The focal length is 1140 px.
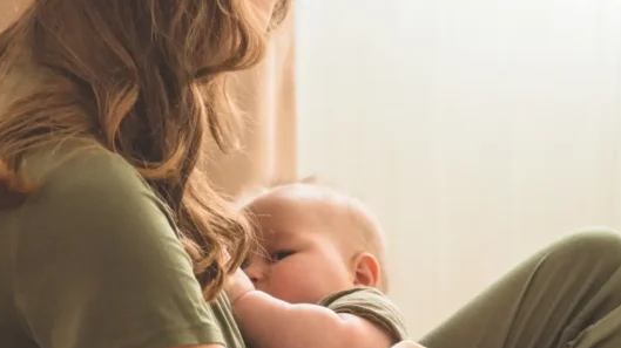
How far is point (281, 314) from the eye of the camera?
117 centimetres

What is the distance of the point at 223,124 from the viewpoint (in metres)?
1.12

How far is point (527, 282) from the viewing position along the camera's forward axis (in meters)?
1.26

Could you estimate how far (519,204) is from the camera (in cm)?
219

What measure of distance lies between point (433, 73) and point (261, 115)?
410mm

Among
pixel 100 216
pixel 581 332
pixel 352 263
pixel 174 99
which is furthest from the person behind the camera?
pixel 352 263

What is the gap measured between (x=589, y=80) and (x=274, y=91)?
0.63m

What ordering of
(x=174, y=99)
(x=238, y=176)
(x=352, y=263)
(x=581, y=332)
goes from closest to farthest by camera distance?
(x=174, y=99) < (x=581, y=332) < (x=352, y=263) < (x=238, y=176)

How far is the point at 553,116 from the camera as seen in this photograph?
2168mm

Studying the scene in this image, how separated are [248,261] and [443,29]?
92cm

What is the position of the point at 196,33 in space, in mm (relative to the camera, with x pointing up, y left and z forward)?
(119, 96, 972)

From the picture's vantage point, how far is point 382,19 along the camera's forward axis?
2141 millimetres

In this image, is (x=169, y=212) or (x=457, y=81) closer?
(x=169, y=212)

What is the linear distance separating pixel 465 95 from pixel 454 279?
359 millimetres

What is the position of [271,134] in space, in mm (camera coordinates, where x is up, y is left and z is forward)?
(67, 65, 1937)

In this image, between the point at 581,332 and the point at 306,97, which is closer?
the point at 581,332

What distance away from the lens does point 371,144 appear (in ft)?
7.13

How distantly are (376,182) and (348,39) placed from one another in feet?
0.91

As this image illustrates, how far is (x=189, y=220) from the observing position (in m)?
1.02

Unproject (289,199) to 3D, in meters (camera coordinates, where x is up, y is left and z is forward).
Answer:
(-0.03, 0.03, 1.41)

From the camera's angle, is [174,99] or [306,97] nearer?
[174,99]

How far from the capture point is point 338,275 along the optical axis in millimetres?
1379

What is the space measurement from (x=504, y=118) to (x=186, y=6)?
4.23 ft
